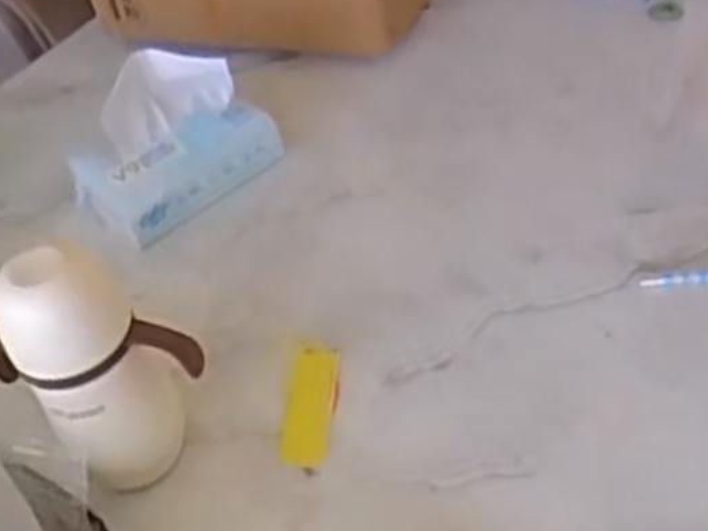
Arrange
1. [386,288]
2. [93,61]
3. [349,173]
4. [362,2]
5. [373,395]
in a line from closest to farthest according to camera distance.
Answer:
1. [373,395]
2. [386,288]
3. [349,173]
4. [362,2]
5. [93,61]

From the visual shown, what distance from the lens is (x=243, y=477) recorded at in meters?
0.605

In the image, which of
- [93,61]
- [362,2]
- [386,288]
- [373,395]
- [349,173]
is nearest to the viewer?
[373,395]

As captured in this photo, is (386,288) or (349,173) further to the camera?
(349,173)

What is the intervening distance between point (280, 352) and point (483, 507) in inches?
6.76

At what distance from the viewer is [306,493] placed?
1.936 feet

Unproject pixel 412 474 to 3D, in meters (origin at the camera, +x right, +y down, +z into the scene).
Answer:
(0.034, 0.121, 0.590)

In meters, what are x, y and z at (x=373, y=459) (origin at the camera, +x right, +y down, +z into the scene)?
(0.012, 0.114, 0.599)

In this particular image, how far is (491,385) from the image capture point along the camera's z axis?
2.053ft

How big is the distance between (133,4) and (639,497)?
2.092ft

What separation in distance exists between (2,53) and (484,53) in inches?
23.20

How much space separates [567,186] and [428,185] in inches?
4.10

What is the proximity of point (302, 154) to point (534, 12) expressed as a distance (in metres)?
0.274

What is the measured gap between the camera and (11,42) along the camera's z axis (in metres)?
1.122

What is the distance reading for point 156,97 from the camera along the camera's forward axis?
77.9 cm

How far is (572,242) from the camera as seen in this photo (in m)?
0.696

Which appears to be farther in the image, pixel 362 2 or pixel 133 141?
pixel 362 2

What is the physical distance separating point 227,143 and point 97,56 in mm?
270

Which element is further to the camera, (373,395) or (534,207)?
(534,207)

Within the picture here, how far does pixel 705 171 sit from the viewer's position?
2.362ft

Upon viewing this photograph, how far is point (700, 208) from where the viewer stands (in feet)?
2.281

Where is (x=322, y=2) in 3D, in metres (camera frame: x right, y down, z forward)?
(-0.027, -0.230, 0.862)

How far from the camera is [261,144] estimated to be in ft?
2.572
